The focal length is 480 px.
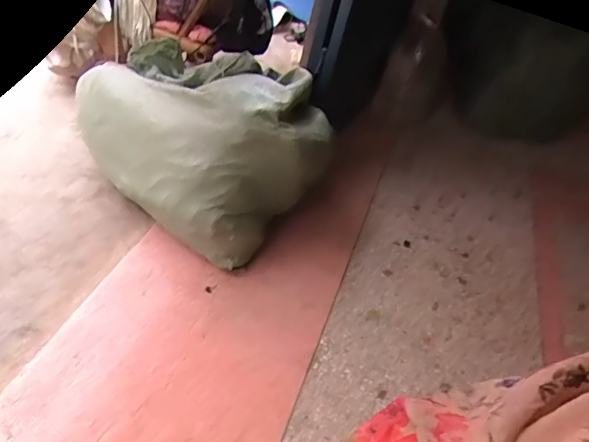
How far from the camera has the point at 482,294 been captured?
1.385 metres

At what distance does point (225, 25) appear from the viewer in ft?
4.841

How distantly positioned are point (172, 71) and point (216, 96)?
0.352 meters

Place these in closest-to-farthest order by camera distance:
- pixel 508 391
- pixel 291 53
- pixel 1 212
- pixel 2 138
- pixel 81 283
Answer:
pixel 508 391
pixel 81 283
pixel 1 212
pixel 2 138
pixel 291 53

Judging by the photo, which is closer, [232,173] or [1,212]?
[232,173]

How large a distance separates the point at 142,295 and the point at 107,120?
1.491 ft

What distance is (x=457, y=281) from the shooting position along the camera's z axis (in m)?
1.401

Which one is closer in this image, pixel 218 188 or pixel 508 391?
pixel 508 391

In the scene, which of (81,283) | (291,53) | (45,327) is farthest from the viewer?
(291,53)

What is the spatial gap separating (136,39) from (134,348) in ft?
3.631

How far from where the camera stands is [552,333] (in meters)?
1.450

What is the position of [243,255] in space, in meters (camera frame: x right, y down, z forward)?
(-0.125, 0.085, 1.188)

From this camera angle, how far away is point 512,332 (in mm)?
1327

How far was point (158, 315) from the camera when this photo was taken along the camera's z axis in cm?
107.4

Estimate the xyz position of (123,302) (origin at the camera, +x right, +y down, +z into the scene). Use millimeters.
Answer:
(-382, 182, 1070)

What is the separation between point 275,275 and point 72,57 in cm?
108.7

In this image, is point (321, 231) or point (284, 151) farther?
point (321, 231)

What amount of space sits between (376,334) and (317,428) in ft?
0.991

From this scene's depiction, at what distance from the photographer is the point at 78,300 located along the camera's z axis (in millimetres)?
1073

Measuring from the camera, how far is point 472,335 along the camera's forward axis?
127.8 centimetres

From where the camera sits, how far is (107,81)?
1202mm

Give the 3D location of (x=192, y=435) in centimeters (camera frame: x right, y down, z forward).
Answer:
(-18.9, 40.0, 89.3)

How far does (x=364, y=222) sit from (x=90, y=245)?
746mm
